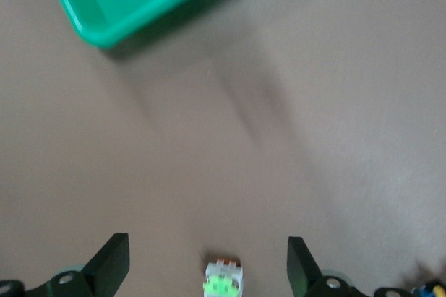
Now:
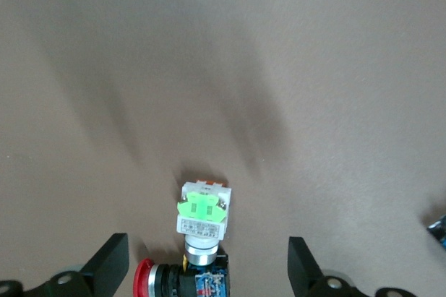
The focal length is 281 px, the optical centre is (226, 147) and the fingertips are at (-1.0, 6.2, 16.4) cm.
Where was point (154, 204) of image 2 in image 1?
[186, 274]
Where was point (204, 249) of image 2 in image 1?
out of view
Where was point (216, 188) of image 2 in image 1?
[231, 269]
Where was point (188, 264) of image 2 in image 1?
out of view
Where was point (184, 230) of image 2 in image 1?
out of view
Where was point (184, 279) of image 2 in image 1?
out of view
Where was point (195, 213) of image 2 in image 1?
[216, 290]
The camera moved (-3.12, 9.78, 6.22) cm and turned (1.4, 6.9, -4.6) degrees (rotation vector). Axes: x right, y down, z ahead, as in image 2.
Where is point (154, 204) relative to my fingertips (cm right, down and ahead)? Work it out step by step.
Match in image 1: (186, 274)
Lens distortion: small
With the camera's turn undone = (186, 274) rotated by (-1.4, -6.9, 4.6) degrees = (139, 281)
Shift in y = 281 - 204 = 77 px
Pixels from centre = 281 - 147 = 134 px
Depth = (focal length × move down - pixels from centre × move ahead) / shift = (281 × 9.78 - 134 × 6.22) / 77 = (2748.18 - 833.48) / 77 = 1914.7 / 77 = 24.9 cm
Right of the camera = (x - centre x) × depth / focal length = (154 - 226) × 24.9 / 281 = -6.4 cm
Down from the camera = (y - centre y) × depth / focal length = (204 - 147) × 24.9 / 281 = 5.1 cm
Offset = (right, down, depth) - fingertips = (-6.4, 5.1, 24.9) - (-1.0, 6.2, 16.4) = (-5.4, -1.1, 8.5) cm
Between the fingers? no
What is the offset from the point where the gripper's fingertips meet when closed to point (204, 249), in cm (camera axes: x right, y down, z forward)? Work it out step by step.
Match in image 1: out of view, so can't triangulate
Depth by eye ≈ 21.6 cm
Right of the camera = (x - centre x) × depth / focal length = (204 - 226) × 21.6 / 281 = -1.7 cm
Down from the camera = (y - centre y) × depth / focal length = (249 - 147) × 21.6 / 281 = 7.8 cm
Offset = (right, down, depth) - fingertips = (-1.7, 7.8, 21.6) - (-1.0, 6.2, 16.4) = (-0.7, 1.6, 5.2) cm
Between the fingers? no
